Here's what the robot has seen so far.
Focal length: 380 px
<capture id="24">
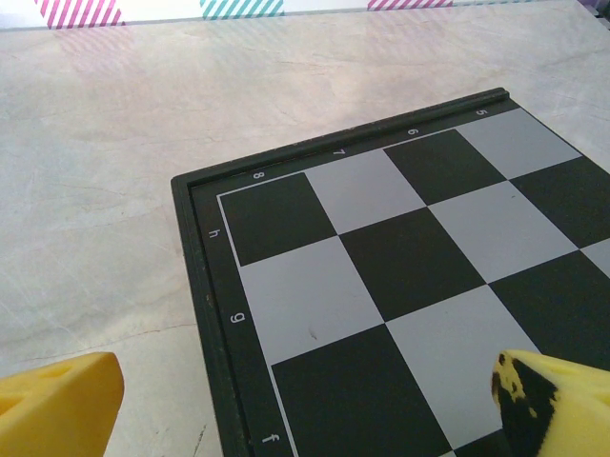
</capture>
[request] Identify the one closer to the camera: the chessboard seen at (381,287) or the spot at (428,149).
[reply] The chessboard seen at (381,287).
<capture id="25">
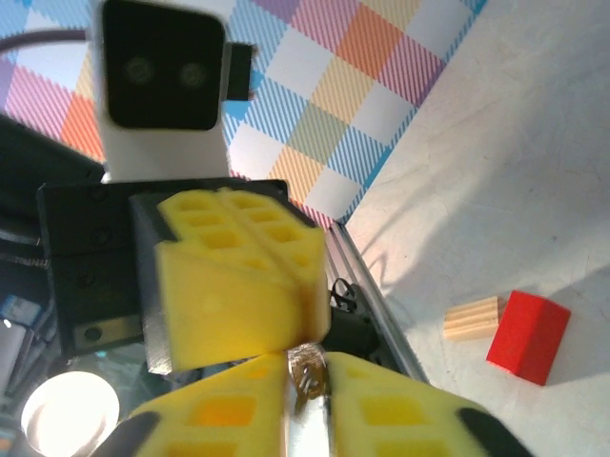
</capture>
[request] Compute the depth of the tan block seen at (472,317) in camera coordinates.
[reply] About 33.4 cm.
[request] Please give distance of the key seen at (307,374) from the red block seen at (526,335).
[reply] About 24.6 cm.
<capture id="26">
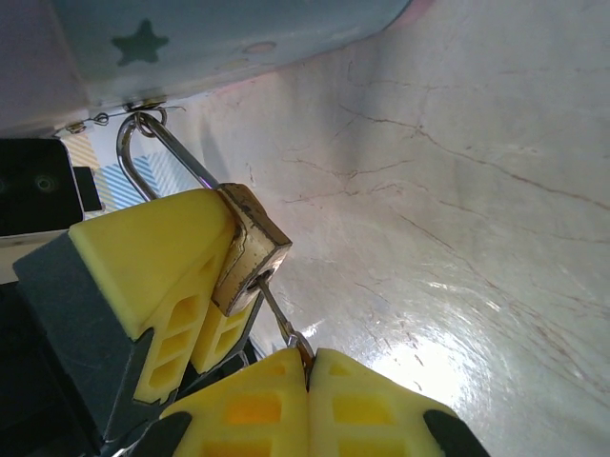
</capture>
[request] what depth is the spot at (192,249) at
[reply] About 9.3 cm.
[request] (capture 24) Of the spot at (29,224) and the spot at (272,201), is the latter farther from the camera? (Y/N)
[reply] N.
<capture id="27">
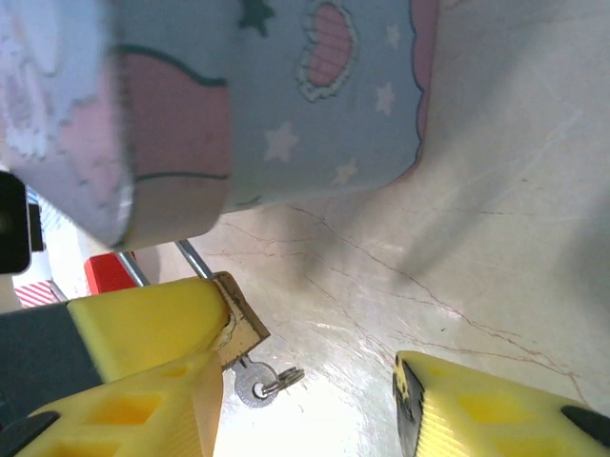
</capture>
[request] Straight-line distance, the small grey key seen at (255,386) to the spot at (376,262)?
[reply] About 5.4 cm.
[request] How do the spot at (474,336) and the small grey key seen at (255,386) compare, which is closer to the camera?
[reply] The spot at (474,336).
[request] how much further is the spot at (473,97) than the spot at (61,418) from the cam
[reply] About 2.3 cm.
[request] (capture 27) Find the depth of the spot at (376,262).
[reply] About 11.3 cm.
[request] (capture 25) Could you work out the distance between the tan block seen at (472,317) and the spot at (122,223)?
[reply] About 30.7 cm.
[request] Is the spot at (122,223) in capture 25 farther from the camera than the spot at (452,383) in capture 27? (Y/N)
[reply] Y.
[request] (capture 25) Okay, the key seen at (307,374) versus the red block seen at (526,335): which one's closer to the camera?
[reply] The key.
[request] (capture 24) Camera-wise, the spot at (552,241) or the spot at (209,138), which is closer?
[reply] The spot at (552,241).
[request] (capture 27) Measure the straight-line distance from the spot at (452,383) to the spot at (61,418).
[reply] About 7.0 cm.
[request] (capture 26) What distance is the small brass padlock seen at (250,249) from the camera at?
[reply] About 9.9 cm.
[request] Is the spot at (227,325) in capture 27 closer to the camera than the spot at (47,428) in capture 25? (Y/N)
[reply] Y.
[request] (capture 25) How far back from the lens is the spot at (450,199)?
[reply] About 45.6 cm.
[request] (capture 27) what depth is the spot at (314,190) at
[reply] About 8.0 cm.
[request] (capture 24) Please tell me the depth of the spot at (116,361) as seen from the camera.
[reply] About 9.2 cm.
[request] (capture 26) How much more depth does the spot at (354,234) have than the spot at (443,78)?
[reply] About 5.1 cm.
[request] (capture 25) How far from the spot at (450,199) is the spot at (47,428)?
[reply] About 68.7 cm.
